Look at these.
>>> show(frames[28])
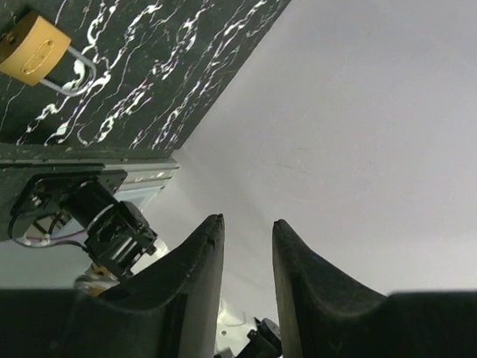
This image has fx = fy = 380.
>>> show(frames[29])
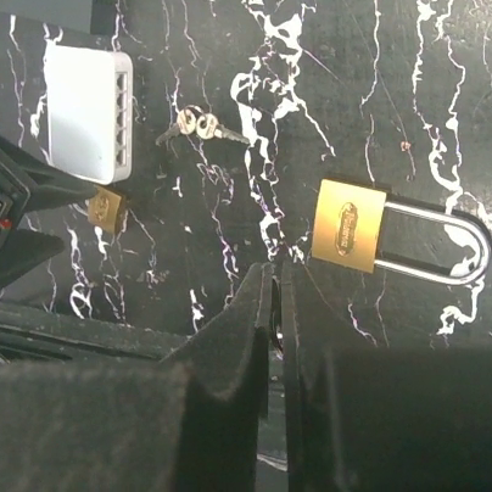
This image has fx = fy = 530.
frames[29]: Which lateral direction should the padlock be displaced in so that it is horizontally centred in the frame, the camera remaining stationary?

left

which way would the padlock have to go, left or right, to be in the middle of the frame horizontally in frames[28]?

right

